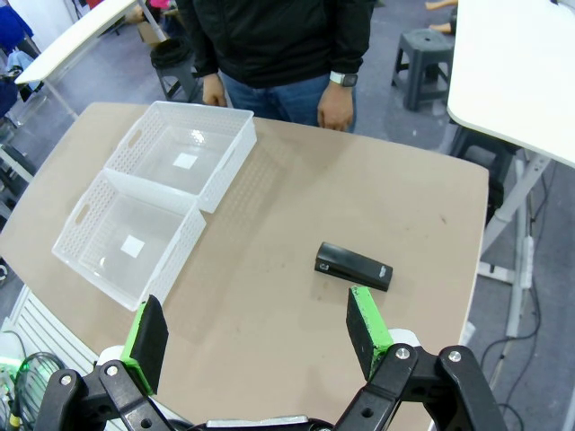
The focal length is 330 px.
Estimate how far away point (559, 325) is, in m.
1.069
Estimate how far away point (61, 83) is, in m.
3.006
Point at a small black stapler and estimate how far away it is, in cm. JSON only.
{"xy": [336, 260], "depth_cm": 45.7}
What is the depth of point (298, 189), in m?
0.590
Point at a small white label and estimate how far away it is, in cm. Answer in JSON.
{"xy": [132, 246], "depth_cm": 59.9}
